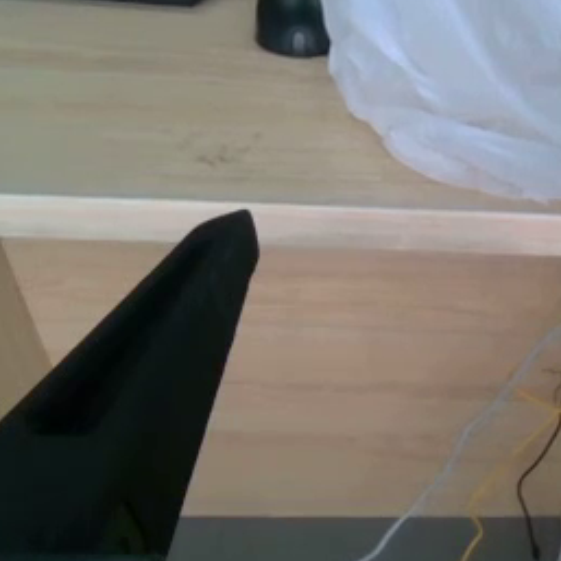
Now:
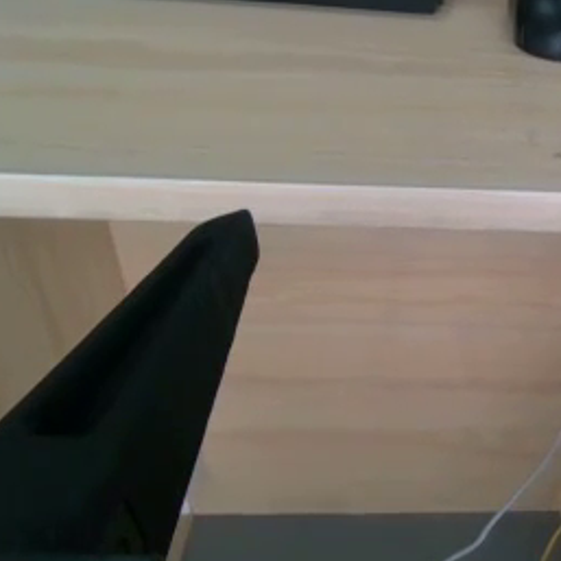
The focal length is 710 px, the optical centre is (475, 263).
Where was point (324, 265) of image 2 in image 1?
hidden
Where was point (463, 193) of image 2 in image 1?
[70, 199]
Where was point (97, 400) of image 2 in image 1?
on the gripper
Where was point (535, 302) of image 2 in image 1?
[433, 304]
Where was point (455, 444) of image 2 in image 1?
[368, 446]
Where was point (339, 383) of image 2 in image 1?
[243, 382]
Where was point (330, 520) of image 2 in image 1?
[247, 520]
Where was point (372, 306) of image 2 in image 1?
[266, 306]
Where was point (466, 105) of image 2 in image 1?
[150, 104]
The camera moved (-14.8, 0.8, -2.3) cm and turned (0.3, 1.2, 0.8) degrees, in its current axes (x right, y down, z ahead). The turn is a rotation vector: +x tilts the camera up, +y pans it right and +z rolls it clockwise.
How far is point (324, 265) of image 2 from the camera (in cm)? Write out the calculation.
Match in image 1: hidden, so can't triangulate
Depth by eye ≈ 86.7 cm
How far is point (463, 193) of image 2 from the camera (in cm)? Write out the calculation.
Match in image 1: (70, 199)
Lens distortion: small
Without the rotation = (70, 199) rotated by (-0.3, -1.2, -0.8) degrees = (49, 208)
Disparity in x = 49 - 463 = -414 px
Pixels from centre = 49 - 475 = -426 px
Depth = (focal length · move right - pixels from centre · move ahead) / disparity = (710 · (-14.8) - (-426) · (-2.3)) / (-414) = (-10508 - 979.8) / (-414) = -11487.8 / (-414) = 27.7 cm
